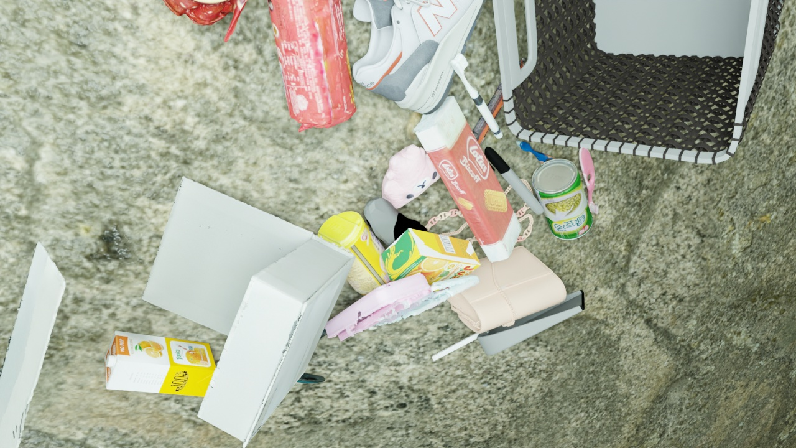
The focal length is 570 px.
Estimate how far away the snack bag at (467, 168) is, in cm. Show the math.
Edge pixels: (433, 112), (511, 253)
Actual size ≈ 21.2 cm
Size in pixels = √((511 - 433)² + (253 - 112)²) = 161 px
Depth = focal length × actual size / size in pixels = 570 × 21.2 / 161 = 75.1 cm
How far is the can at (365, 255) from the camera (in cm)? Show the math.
Edge pixels: (333, 215), (379, 285)
Actual size ≈ 11.0 cm
Size in pixels = √((379 - 333)² + (285 - 215)²) = 84 px
Depth = focal length × actual size / size in pixels = 570 × 11.0 / 84 = 74.6 cm
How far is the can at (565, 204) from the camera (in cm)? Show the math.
Edge pixels: (547, 161), (580, 237)
Actual size ≈ 12.6 cm
Size in pixels = √((580 - 547)² + (237 - 161)²) = 83 px
Depth = focal length × actual size / size in pixels = 570 × 12.6 / 83 = 86.5 cm
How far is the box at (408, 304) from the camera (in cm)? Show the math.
Edge pixels: (325, 330), (477, 276)
Actual size ≈ 21.4 cm
Size in pixels = √((477 - 325)² + (330 - 276)²) = 161 px
Depth = focal length × actual size / size in pixels = 570 × 21.4 / 161 = 75.8 cm
